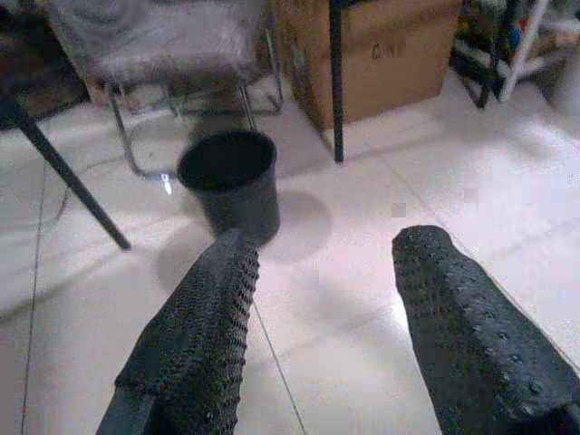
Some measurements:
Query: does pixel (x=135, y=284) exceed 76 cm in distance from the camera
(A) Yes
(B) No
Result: (A) Yes
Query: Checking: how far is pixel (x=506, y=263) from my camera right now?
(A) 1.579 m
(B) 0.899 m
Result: (B) 0.899 m
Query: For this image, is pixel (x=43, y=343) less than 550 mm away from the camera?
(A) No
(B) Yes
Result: (A) No
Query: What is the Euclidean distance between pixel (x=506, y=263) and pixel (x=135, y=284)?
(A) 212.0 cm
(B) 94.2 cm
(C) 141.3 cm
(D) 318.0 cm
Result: (B) 94.2 cm
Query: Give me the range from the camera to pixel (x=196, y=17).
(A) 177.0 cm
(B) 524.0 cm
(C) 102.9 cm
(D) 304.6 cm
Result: (C) 102.9 cm
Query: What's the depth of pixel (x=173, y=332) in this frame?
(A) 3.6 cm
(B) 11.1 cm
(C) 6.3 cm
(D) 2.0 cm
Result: (C) 6.3 cm
